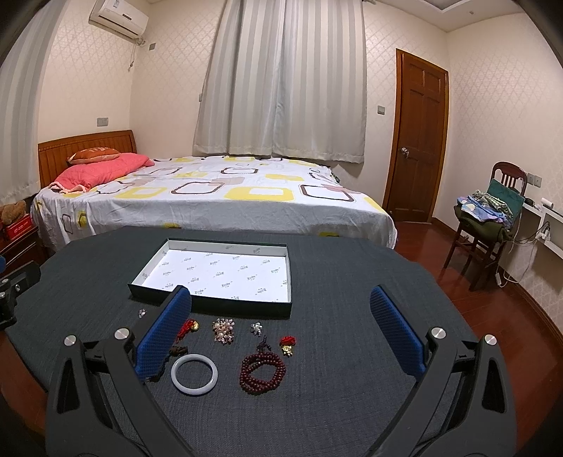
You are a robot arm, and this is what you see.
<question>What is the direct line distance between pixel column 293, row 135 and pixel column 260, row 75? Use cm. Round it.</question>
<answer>68 centimeters.</answer>
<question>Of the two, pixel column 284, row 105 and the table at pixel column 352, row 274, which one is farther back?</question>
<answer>Pixel column 284, row 105.</answer>
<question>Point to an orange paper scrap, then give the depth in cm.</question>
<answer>Not visible.</answer>
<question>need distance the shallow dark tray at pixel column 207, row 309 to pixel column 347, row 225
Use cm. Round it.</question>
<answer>56 centimeters.</answer>
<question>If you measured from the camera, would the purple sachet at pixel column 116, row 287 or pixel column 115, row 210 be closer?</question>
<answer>Not found.</answer>
